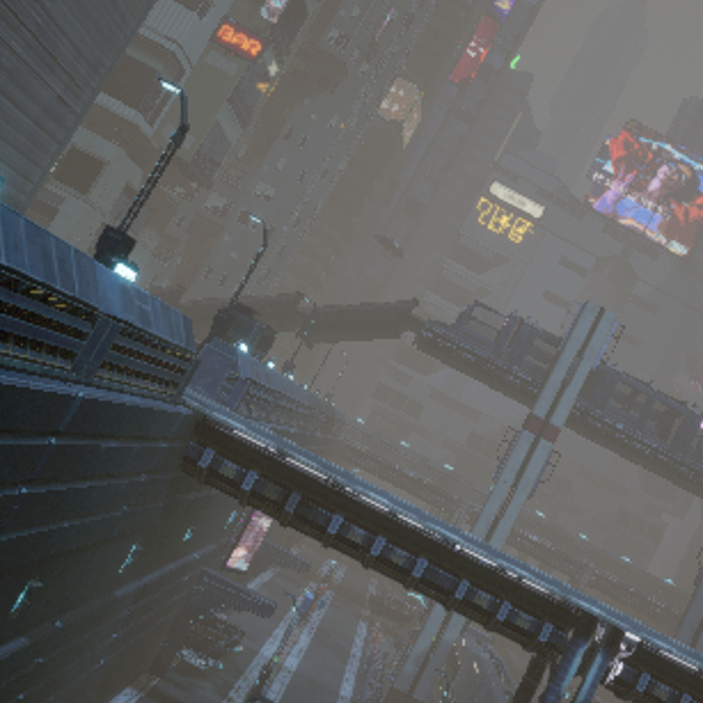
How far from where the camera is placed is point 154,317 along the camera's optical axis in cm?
1716

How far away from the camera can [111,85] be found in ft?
169

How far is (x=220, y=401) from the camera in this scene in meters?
26.5

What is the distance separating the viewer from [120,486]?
59.4 ft

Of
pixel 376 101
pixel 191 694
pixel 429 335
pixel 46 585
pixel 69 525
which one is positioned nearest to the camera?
pixel 69 525

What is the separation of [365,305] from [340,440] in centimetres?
2039

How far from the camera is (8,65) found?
83.7ft

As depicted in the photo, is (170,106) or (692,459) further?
(170,106)

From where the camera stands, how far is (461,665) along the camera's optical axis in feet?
146

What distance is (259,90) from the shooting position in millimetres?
58495

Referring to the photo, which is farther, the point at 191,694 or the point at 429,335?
the point at 429,335

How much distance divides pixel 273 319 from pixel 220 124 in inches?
664

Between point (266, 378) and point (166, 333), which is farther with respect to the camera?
point (266, 378)

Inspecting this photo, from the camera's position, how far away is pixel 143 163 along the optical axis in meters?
54.6

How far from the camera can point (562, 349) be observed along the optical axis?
4434cm

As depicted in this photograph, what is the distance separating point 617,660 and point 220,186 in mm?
59254

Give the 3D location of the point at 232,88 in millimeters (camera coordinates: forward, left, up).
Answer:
(53363, 7636, 17941)

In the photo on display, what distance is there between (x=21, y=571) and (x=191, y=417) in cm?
587

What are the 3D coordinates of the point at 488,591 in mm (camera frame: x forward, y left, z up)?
(20706, -4083, -7051)

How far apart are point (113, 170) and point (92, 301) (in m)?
40.0

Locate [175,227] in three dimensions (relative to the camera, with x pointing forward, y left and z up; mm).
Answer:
(70616, 15231, 10976)

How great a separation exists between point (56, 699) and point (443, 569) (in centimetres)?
1154

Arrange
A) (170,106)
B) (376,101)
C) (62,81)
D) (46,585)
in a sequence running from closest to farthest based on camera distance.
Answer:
(46,585) < (62,81) < (170,106) < (376,101)
